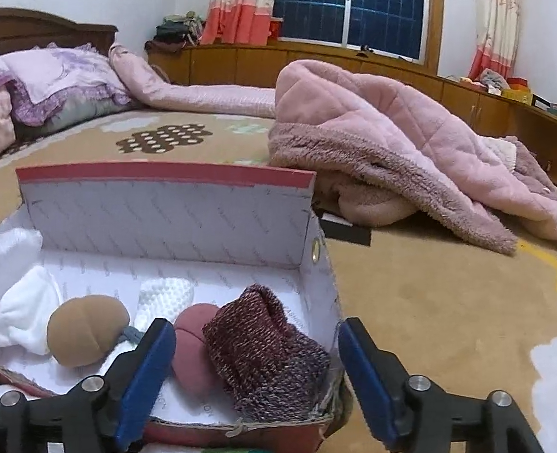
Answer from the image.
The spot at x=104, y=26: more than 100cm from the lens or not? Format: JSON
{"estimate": true}

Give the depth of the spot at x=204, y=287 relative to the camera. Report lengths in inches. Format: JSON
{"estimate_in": 9.1}

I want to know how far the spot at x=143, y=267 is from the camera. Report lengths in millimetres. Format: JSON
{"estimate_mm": 245}

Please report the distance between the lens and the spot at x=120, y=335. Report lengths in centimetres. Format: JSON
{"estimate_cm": 15.1}

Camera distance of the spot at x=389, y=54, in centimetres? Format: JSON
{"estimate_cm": 226.4}

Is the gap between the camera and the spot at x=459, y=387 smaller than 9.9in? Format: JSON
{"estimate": true}

